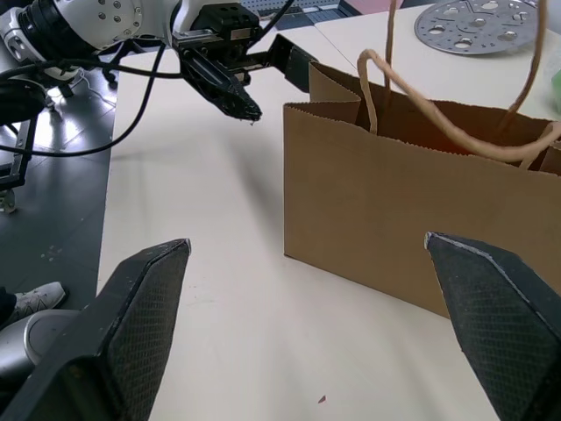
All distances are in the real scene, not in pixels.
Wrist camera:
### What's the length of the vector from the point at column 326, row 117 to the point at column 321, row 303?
They're about 15.1 cm apart.

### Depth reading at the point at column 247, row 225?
Roughly 34.4 cm from the viewpoint.

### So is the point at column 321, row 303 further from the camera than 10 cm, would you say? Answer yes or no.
yes

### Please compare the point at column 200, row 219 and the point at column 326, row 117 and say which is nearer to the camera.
Should be the point at column 326, row 117.

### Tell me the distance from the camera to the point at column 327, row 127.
It's about 20.8 cm away.

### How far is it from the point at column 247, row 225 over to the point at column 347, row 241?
It comes to 11.4 cm.

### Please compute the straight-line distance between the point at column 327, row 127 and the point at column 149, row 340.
Roughly 16.6 cm.

